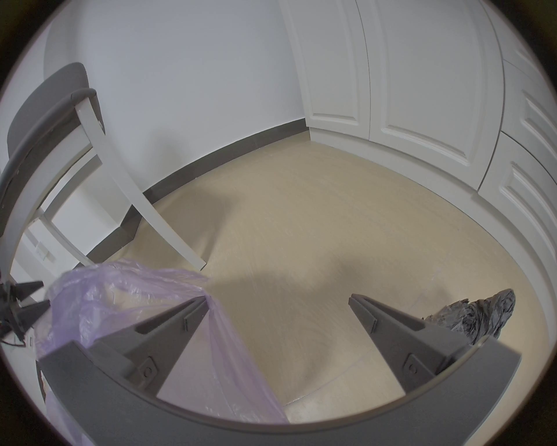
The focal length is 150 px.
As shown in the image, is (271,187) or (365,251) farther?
(271,187)

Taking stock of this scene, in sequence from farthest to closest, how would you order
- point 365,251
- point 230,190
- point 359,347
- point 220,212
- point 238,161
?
1. point 238,161
2. point 230,190
3. point 220,212
4. point 365,251
5. point 359,347

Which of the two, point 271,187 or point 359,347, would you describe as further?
point 271,187

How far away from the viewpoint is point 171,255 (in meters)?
0.41

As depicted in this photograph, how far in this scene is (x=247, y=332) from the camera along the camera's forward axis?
233mm

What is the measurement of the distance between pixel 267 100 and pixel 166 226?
89.1cm

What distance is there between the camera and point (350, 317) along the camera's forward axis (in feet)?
0.70

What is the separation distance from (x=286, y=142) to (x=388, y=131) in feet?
2.03

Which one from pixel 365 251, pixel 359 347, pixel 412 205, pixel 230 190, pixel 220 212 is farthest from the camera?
pixel 230 190

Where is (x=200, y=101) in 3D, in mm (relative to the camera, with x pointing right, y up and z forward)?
(-405, 629, 585)

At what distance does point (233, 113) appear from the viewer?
701 mm

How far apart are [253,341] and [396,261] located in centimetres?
31.7

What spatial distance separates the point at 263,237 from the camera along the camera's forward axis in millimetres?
380

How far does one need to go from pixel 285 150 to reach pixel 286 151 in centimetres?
1.5

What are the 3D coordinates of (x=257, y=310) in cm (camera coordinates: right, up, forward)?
(-4.0, -16.5, 25.9)

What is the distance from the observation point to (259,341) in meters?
0.22

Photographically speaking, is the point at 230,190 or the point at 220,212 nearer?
the point at 220,212

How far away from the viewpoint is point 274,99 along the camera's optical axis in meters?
0.74

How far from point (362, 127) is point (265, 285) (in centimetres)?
61.7

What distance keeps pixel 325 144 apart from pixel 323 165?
0.24 meters

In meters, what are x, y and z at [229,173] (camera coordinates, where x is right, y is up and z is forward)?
(-0.251, 0.254, 0.721)

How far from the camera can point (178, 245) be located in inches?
11.34

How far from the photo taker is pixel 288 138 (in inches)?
36.06
